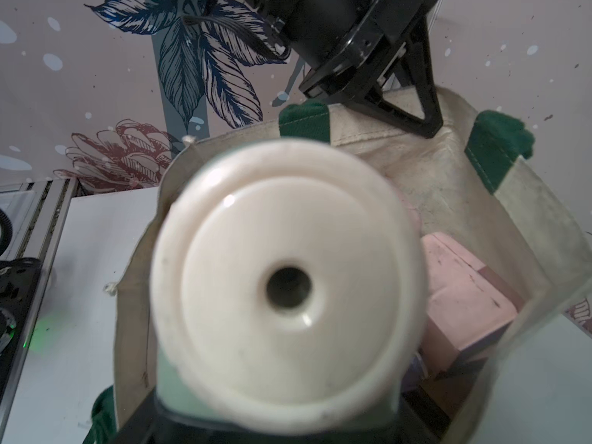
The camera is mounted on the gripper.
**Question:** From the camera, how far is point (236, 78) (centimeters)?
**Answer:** 50.6 centimeters or so.

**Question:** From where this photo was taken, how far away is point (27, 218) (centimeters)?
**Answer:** Somewhere near 39.4 centimeters.

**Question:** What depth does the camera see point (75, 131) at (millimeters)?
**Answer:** About 440 millimeters.

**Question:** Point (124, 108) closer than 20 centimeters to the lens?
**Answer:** no

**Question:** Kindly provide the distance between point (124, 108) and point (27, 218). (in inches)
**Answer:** About 9.4 inches apart.

